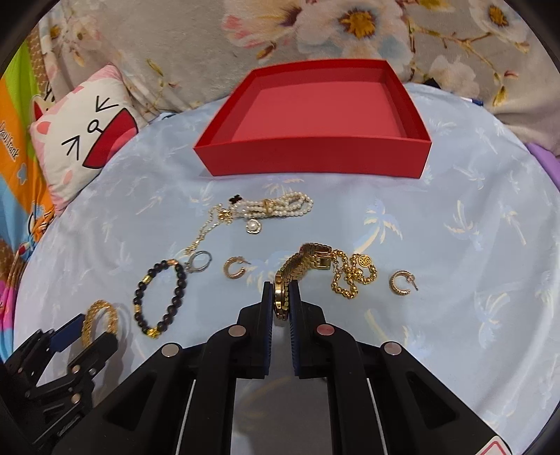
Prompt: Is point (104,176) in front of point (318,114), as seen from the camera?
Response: no

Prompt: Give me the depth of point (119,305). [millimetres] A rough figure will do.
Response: 158

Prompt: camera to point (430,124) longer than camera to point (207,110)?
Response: no

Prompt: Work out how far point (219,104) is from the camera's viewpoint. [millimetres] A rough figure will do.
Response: 397

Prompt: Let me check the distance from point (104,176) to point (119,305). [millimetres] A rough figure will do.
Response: 402

